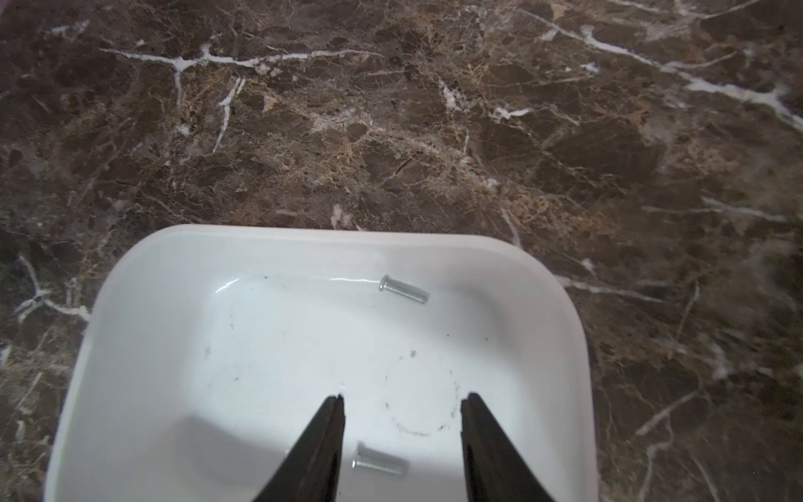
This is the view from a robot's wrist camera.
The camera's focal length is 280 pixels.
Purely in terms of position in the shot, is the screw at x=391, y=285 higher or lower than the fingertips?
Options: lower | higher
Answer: higher
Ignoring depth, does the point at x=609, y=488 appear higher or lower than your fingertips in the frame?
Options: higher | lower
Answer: lower
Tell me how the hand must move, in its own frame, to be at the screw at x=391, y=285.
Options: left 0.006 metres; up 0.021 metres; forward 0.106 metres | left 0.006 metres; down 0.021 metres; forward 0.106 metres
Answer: left 0.006 metres; down 0.021 metres; forward 0.106 metres
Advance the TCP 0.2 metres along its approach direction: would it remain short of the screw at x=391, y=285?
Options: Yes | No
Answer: No
